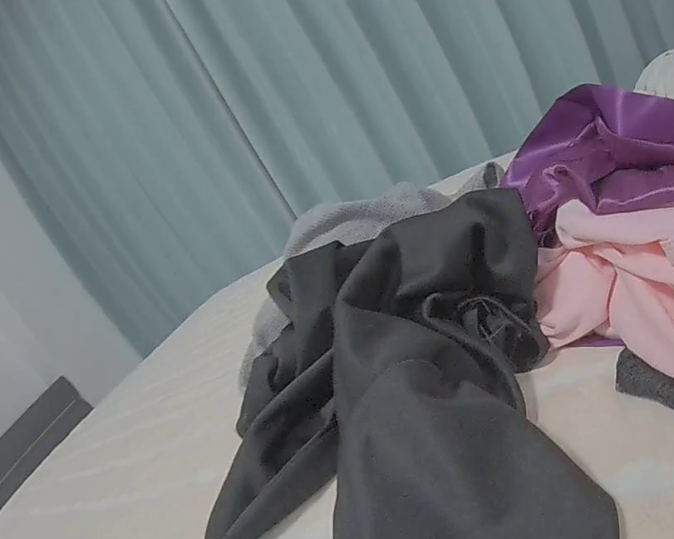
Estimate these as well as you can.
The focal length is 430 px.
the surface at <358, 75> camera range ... 1.5 meters
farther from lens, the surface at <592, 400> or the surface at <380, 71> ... the surface at <380, 71>
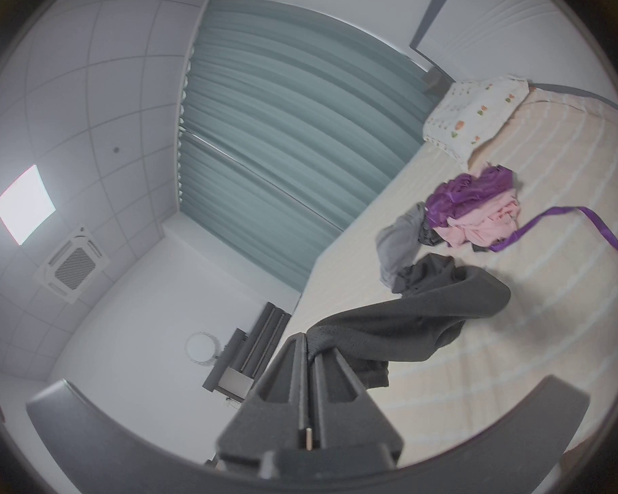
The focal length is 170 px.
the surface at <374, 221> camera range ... 1.1 meters
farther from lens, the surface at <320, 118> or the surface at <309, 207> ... the surface at <309, 207>
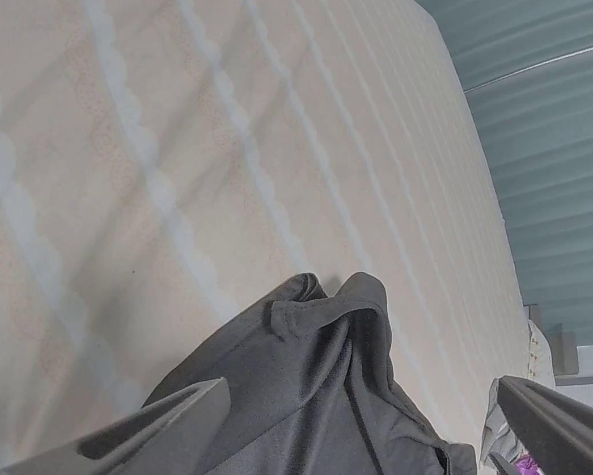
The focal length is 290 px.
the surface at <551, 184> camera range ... 1.1 meters
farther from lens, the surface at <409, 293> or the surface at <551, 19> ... the surface at <551, 19>
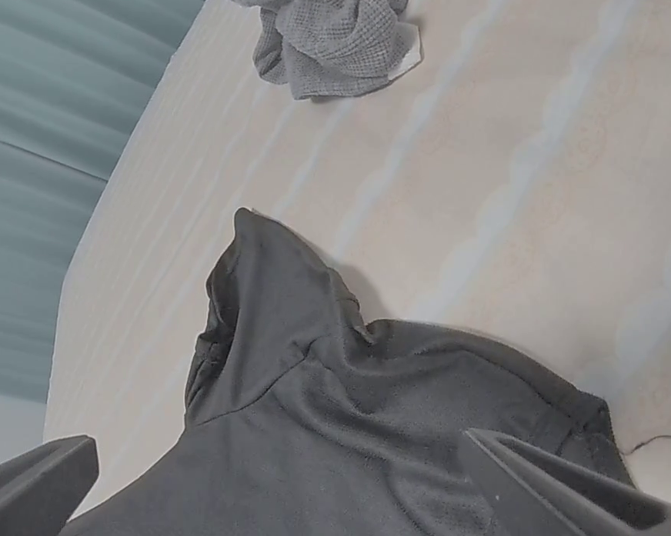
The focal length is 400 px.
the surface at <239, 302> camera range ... 0.3 meters
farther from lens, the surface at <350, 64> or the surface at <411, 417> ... the surface at <350, 64>
